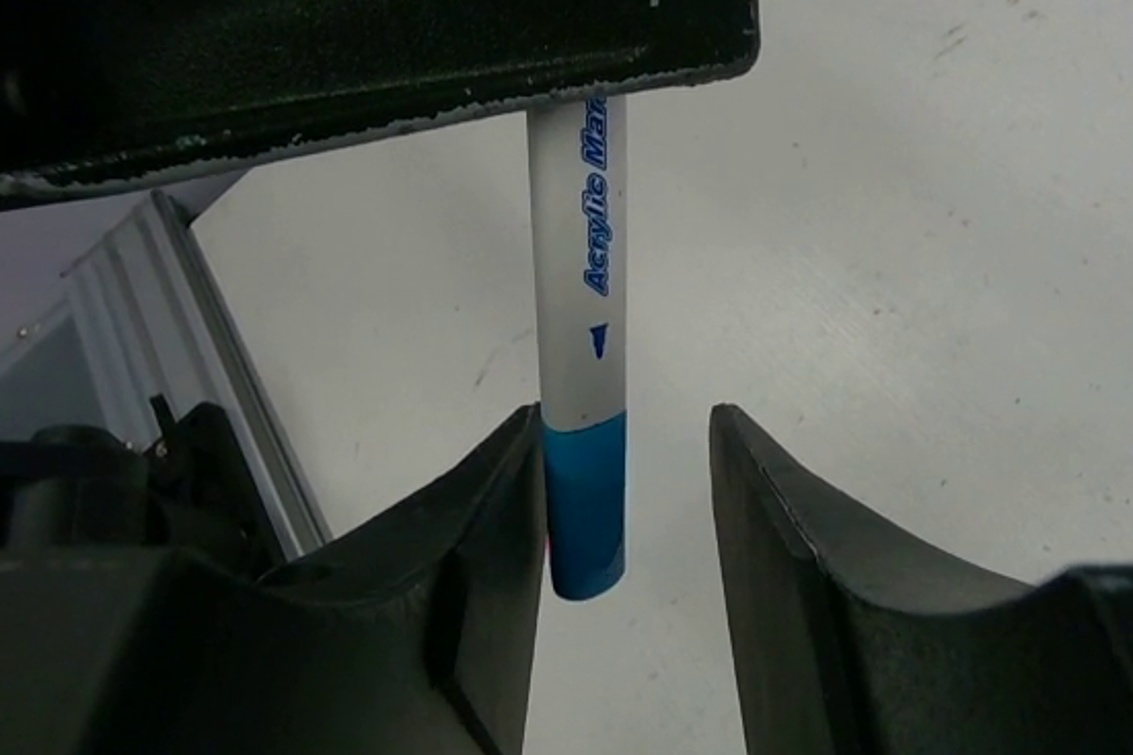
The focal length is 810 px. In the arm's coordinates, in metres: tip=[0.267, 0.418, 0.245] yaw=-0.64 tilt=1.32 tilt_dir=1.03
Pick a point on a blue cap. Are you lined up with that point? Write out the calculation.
Blue cap: pixel (585, 461)
Going straight down, the gripper lands at: (627, 387)
Offset right in the image ~ 0.006 m, ignoring height (the point only appears left of the landing spot because of the viewpoint)
Offset up in the image ~ -0.021 m
Image right, in the arm's axes = (cos(yaw), sin(yaw)) = (cos(-0.64), sin(-0.64)) = (0.802, -0.597)
Image up, in the arm's axes = (-sin(yaw), cos(yaw)) = (0.597, 0.802)
Move = offset right * image right + offset up * image up = 0.006 * (0.802, -0.597) + (-0.021) * (0.597, 0.802) = (-0.008, -0.020) m
New position = tip + move = (0.267, 0.418) + (-0.008, -0.020) = (0.259, 0.398) m
Length of the move = sqrt((-0.008)**2 + (-0.020)**2) = 0.022 m
Lined up (within 0.02 m)? 0.022 >= 0.02, so no
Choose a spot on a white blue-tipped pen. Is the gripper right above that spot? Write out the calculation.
White blue-tipped pen: pixel (574, 138)
Going straight down, the gripper lands at: (627, 387)
Offset right in the image ~ 0.017 m, ignoring height (the point only appears left of the landing spot because of the viewpoint)
Offset up in the image ~ 0.010 m
Image right, in the arm's axes = (cos(yaw), sin(yaw)) = (cos(-0.64), sin(-0.64)) = (0.802, -0.597)
Image up, in the arm's axes = (-sin(yaw), cos(yaw)) = (0.597, 0.802)
Move = offset right * image right + offset up * image up = 0.017 * (0.802, -0.597) + 0.010 * (0.597, 0.802) = (0.020, -0.002) m
New position = tip + move = (0.267, 0.418) + (0.020, -0.002) = (0.287, 0.416) m
Length of the move = sqrt(0.020**2 + (-0.002)**2) = 0.02010 m
Lined up (within 0.02 m)? 0.02010 >= 0.02, so no
